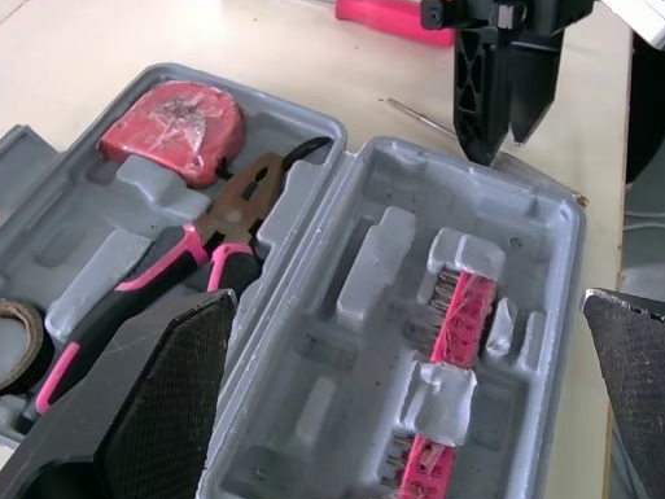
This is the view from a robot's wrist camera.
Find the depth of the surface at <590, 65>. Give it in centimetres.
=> 35.2 centimetres or so.
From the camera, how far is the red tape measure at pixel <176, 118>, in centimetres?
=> Depth: 26.9 centimetres.
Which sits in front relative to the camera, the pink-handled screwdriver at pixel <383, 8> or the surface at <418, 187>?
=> The surface at <418, 187>.
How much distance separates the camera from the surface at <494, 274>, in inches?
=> About 9.1 inches from the camera.
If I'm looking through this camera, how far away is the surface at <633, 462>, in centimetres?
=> Close to 8.0 centimetres.
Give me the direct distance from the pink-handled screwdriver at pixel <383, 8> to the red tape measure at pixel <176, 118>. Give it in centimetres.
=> It's about 16.6 centimetres.
